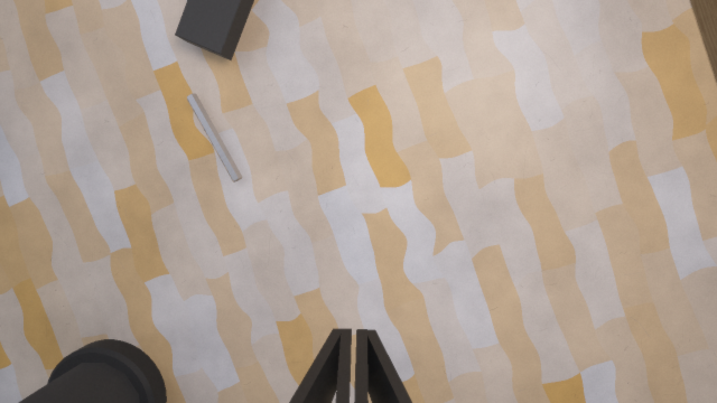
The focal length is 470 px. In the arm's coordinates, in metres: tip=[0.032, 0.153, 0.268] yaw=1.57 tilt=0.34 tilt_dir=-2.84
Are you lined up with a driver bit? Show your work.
Driver bit: pixel (214, 137)
Going straight down, the gripper lands at: (393, 220)
Gap right in the picture ≈ -0.133 m
Gap up in the picture ≈ 0.057 m
Picture right, in the arm's axes = (cos(yaw), sin(yaw)) = (cos(1.57), sin(1.57)) = (0.001, 1.000)
Picture up, in the arm's axes = (-sin(yaw), cos(yaw)) = (-1.000, 0.001)
Move = gap right * picture right + gap up * picture up = -0.133 * (0.001, 1.000) + 0.057 * (-1.000, 0.001) = (-0.057, -0.133) m
Target = tip + move = (0.032, 0.153) + (-0.057, -0.133) = (-0.025, 0.020) m
Length of the move = sqrt((-0.057)^2 + (-0.133)^2) = 0.145 m
Lined up (within 0.02 m)? 0.145 >= 0.02, so no
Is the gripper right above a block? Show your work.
Block: pixel (214, 25)
Going straight down, the gripper lands at: (393, 220)
Gap right in the picture ≈ -0.127 m
Gap up in the picture ≈ 0.133 m
Picture right, in the arm's axes = (cos(yaw), sin(yaw)) = (cos(1.57), sin(1.57)) = (0.001, 1.000)
Picture up, in the arm's axes = (-sin(yaw), cos(yaw)) = (-1.000, 0.001)
Move = gap right * picture right + gap up * picture up = -0.127 * (0.001, 1.000) + 0.133 * (-1.000, 0.001) = (-0.133, -0.127) m
Target = tip + move = (0.032, 0.153) + (-0.133, -0.127) = (-0.101, 0.026) m
Length of the move = sqrt((-0.133)^2 + (-0.127)^2) = 0.184 m
Lined up (within 0.02 m)? 0.184 >= 0.02, so no
